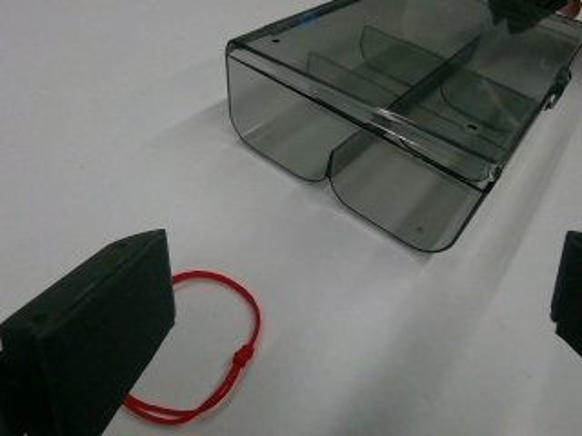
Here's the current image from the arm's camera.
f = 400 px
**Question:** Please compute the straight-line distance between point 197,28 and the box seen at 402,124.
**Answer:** Just about 20.6 centimetres.

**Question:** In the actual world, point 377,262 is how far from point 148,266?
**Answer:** It's about 10.5 centimetres.

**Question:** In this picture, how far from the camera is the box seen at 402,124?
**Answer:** Close to 14.0 centimetres.

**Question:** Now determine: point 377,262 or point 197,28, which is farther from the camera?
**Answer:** Point 197,28 is farther.

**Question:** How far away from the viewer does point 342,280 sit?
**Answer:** The camera is 15.8 centimetres from point 342,280.

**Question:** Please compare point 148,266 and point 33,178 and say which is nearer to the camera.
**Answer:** point 148,266

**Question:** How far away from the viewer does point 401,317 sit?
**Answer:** That's 14.9 centimetres.

